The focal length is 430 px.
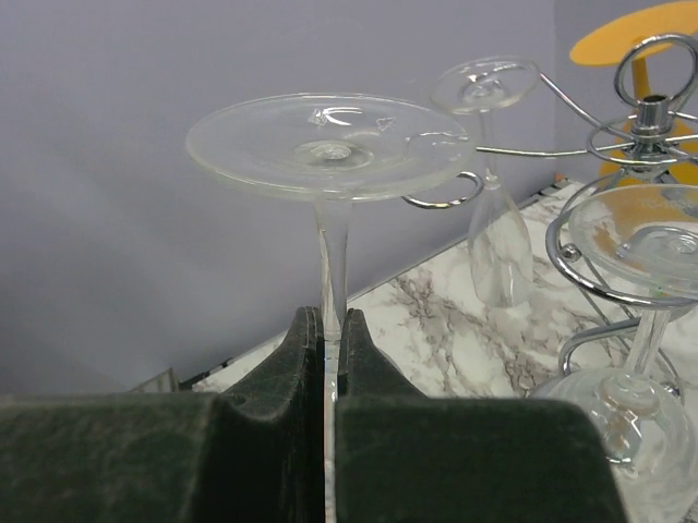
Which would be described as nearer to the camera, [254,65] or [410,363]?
[254,65]

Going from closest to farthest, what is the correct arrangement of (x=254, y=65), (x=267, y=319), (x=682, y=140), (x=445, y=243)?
(x=682, y=140)
(x=254, y=65)
(x=267, y=319)
(x=445, y=243)

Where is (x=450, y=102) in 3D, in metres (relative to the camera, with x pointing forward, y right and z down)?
(0.286, 0.066, -0.109)

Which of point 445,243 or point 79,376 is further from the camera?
point 445,243

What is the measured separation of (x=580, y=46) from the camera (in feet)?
0.953

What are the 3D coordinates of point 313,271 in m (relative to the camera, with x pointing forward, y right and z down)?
(0.667, -0.060, 0.011)

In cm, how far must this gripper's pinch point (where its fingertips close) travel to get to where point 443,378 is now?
39.8

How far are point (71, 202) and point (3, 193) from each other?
62 mm

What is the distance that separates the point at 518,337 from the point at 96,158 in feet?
1.765

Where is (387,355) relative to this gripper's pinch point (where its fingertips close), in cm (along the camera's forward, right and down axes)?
(41.2, 5.2, 10.0)

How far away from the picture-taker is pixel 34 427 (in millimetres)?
32

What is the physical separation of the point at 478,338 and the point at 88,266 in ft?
1.636

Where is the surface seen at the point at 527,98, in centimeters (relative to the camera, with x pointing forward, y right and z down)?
(67.5, 27.8, -26.5)

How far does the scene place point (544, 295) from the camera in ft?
1.841

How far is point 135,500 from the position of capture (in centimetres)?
2.9

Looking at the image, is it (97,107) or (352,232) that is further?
(352,232)

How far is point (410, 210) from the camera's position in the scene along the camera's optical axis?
688 millimetres

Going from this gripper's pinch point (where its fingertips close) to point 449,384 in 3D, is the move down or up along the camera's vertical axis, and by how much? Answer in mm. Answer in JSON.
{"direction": "down", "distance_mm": 122}

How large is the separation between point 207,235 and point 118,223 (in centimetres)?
10.7

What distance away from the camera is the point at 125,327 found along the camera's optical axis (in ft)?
1.935

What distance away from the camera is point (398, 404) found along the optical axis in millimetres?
33

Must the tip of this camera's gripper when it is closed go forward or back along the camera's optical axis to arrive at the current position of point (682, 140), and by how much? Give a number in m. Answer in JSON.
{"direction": "forward", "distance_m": 0.054}

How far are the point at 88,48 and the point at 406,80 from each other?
14.76 inches

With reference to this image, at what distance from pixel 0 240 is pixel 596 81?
79.9cm

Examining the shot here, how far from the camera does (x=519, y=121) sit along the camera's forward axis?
690mm

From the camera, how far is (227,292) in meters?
0.624

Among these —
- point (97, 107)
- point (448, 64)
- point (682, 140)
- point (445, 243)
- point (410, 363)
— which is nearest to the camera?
point (682, 140)
